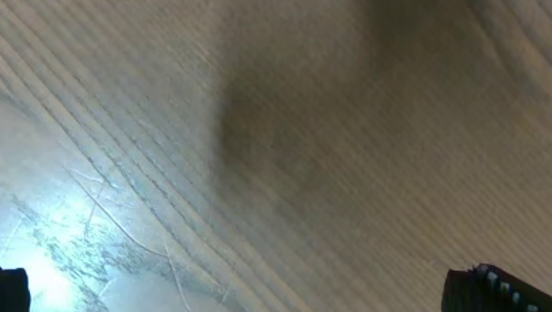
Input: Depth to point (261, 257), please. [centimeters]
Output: 23.6 centimeters.
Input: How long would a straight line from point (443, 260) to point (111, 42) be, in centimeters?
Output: 20.2 centimeters
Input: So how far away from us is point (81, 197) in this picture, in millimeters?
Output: 222 millimeters or so.
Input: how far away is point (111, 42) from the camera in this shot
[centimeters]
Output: 22.0 centimeters, roughly.
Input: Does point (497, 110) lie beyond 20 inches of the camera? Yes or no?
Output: no
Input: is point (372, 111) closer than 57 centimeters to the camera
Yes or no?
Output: yes
